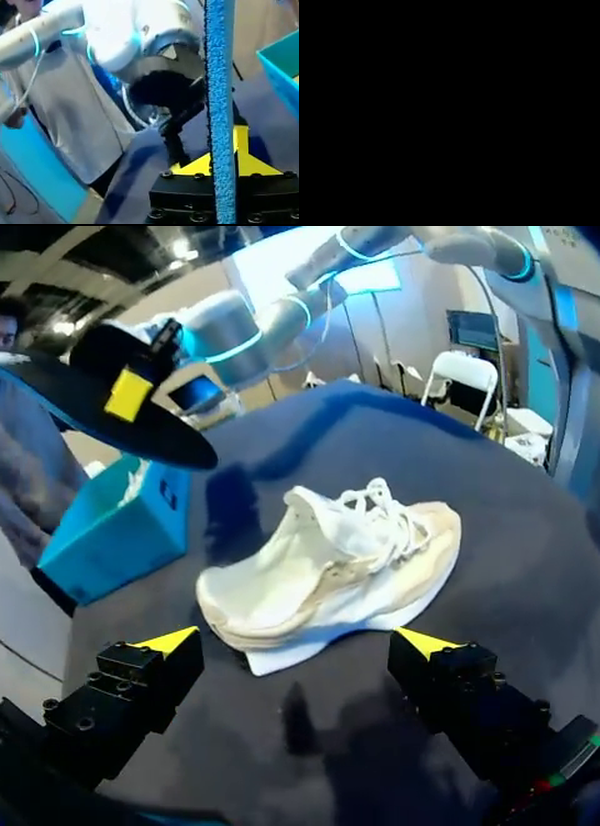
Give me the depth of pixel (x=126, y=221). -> 56.8 centimetres
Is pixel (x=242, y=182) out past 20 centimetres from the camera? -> no
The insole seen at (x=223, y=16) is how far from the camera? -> 5.4 centimetres
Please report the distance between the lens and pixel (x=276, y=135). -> 47.9 centimetres
